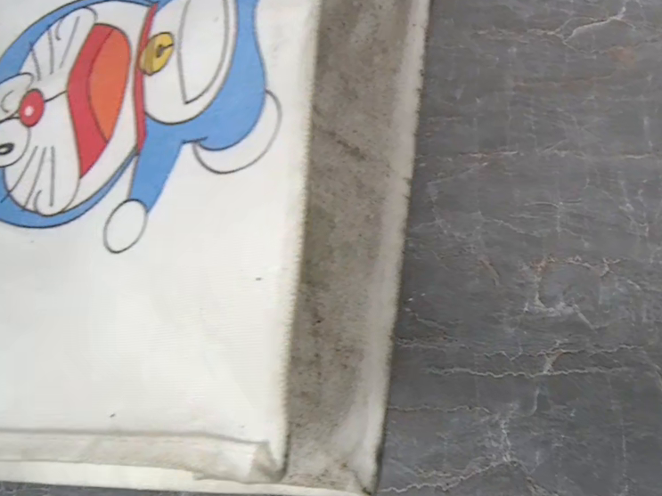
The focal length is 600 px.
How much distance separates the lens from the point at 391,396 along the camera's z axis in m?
0.284

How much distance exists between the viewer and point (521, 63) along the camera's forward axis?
0.364 metres

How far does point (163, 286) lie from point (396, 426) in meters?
0.120

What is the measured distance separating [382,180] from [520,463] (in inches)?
5.73

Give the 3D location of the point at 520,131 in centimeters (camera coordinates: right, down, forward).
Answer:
(11.1, -6.2, 34.1)

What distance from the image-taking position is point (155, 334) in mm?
222

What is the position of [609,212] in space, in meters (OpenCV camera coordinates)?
(0.149, -0.018, 0.301)

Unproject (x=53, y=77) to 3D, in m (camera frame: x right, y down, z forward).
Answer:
(-0.121, -0.069, 0.315)

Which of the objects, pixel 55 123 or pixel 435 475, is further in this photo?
pixel 55 123

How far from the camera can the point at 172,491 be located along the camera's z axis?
28.8 cm

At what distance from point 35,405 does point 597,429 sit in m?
0.227

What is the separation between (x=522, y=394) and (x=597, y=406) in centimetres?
3.5

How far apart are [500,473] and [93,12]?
0.887 ft

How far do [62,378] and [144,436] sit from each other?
50mm

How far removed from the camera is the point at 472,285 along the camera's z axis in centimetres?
30.2

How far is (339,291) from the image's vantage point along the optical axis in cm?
26.3

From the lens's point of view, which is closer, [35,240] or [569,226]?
[35,240]

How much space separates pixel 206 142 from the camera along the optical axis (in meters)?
0.245

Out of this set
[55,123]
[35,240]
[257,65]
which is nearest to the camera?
[257,65]

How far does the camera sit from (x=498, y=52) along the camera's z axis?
0.372 meters

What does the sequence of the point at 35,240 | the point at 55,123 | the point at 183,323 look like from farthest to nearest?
the point at 55,123, the point at 35,240, the point at 183,323

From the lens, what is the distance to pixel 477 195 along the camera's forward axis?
327mm

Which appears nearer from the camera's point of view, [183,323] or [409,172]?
[183,323]
